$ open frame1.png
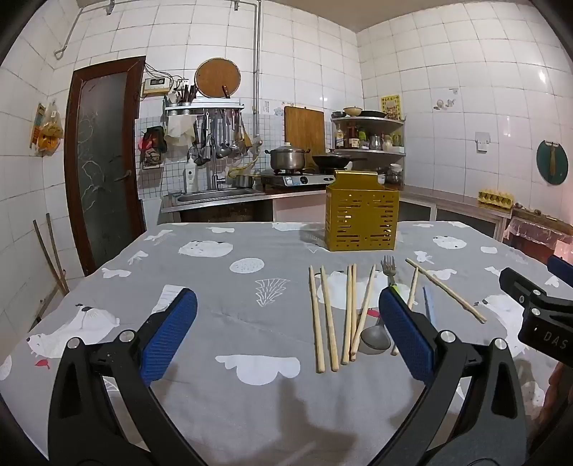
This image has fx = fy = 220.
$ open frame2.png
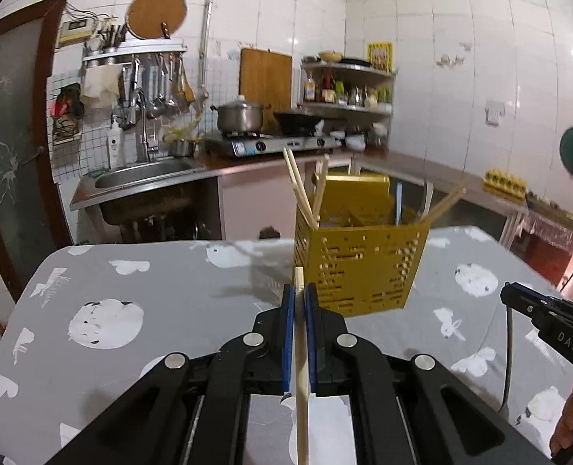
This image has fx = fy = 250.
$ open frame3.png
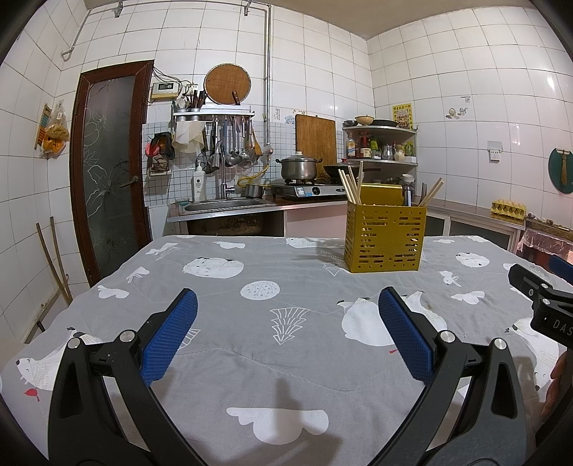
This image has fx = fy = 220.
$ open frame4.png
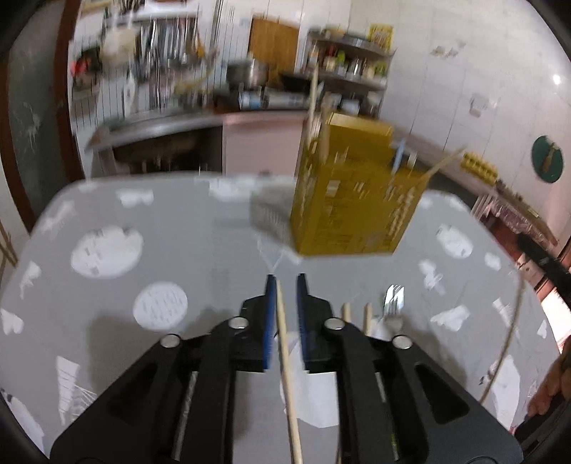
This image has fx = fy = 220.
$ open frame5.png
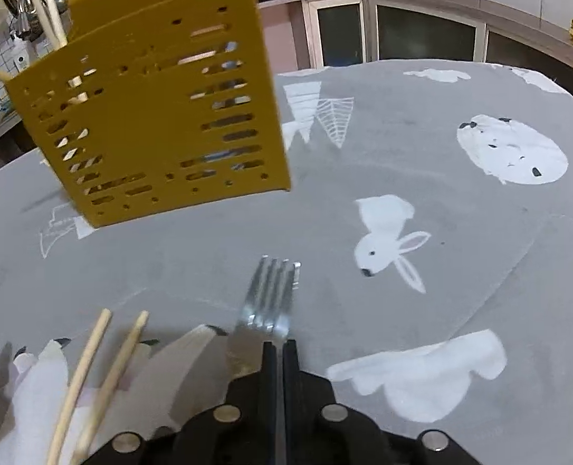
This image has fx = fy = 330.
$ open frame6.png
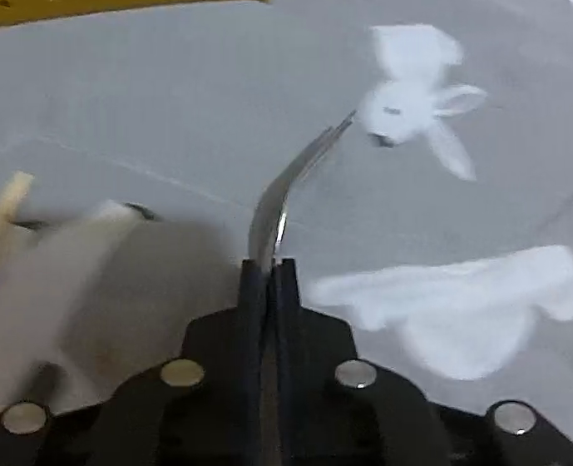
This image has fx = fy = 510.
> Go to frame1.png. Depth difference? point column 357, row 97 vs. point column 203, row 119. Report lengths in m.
0.74
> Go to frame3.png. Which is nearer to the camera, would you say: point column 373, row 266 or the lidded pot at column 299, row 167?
point column 373, row 266
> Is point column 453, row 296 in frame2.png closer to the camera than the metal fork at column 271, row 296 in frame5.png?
no
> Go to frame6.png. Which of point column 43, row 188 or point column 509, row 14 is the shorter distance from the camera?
point column 43, row 188
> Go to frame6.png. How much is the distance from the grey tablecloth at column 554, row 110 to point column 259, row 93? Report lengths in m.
0.11
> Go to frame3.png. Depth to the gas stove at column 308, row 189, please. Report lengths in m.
1.33
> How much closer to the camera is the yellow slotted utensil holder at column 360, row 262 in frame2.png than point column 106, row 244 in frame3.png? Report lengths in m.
0.99
